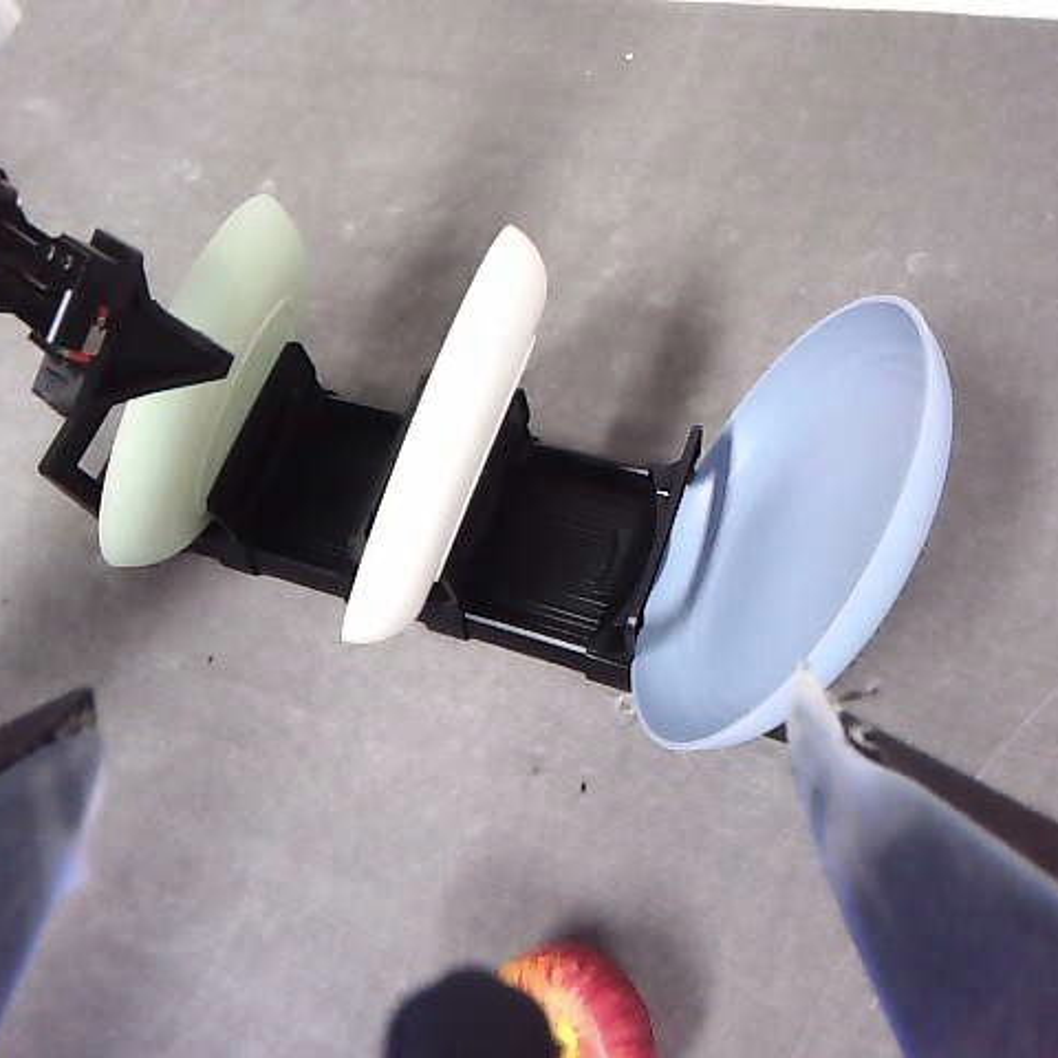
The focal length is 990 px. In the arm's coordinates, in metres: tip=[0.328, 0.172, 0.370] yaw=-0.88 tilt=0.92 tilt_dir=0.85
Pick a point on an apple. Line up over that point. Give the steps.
Apple: pixel (598, 1015)
Going straight down, the gripper lands at: (607, 974)
Error right in the image ~ -0.004 m
Error up in the image ~ -0.014 m
Image right, in the arm's axes = (cos(yaw), sin(yaw)) = (cos(-0.88), sin(-0.88)) = (0.637, -0.771)
Image up, in the arm's axes = (-sin(yaw), cos(yaw)) = (0.771, 0.637)
Move = error right * image right + error up * image up = -0.004 * (0.637, -0.771) + (-0.014) * (0.771, 0.637) = (-0.013, -0.006) m
New position = tip + move = (0.328, 0.172) + (-0.013, -0.006) = (0.315, 0.166) m
Distance to move = sqrt((-0.013)**2 + (-0.006)**2) = 0.014 m
Lined up before moving (within 0.02 m)? 0.014 < 0.02, so yes
